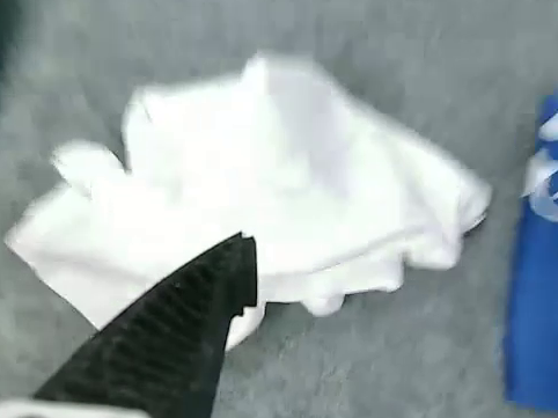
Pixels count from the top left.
The Euclidean distance from the surface at 109,286 to the surface at 526,307 measures 20.5 cm.
The scene depth at the surface at 542,178 is 24.7 cm.
The surface at 369,347 lies at roughly 27.1 cm from the camera.
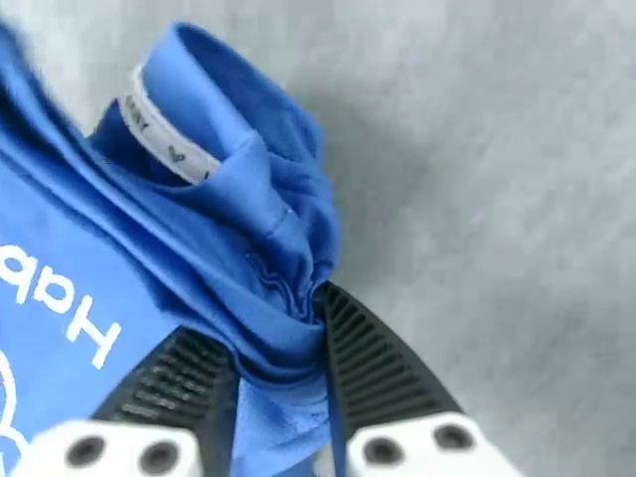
The Euclidean distance from the surface at 538,406 to the surface at 349,249 measures 8.8 cm.
The scene depth at the surface at 349,249 is 16.9 cm.
The surface at 438,121 lies at roughly 16.3 cm from the camera.
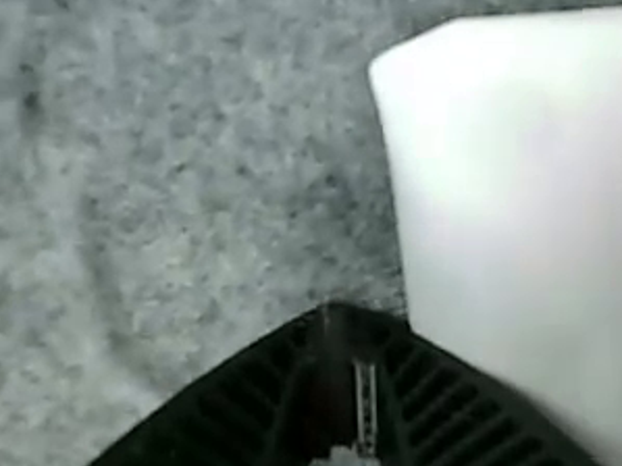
The Euclidean distance from the surface at 38,256 to the surface at 408,448 measures 5.3 cm.
The scene depth at the surface at 408,448 is 10.0 cm.
The surface at 477,59 lies at roughly 11.1 cm from the camera.
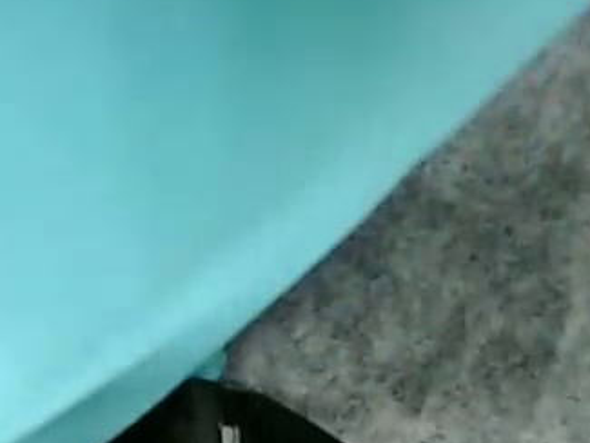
The Euclidean distance from the surface at 414,374 to the surface at 489,382 measures 1.1 cm.
The scene depth at the surface at 206,414 is 11.5 cm.
The surface at 414,374 lies at roughly 12.4 cm from the camera.
